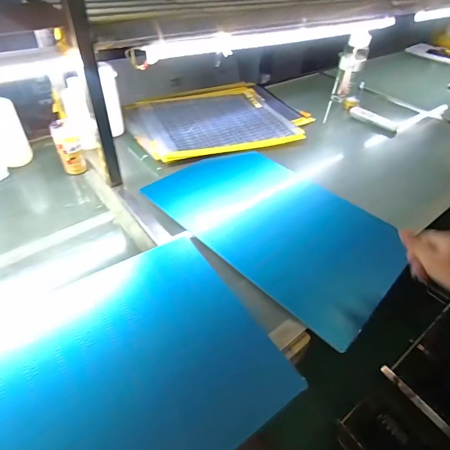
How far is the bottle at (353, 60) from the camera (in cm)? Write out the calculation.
Opposite edges: (361, 30), (342, 99)
True size ≈ 24.6 cm
Size in pixels = √((361 − 342)² + (99 − 30)²) = 72 px
Focal length ≈ 310 px
Depth = focal length × true size ÷ size in pixels = 310 × 24.6 ÷ 72 = 105.9 cm
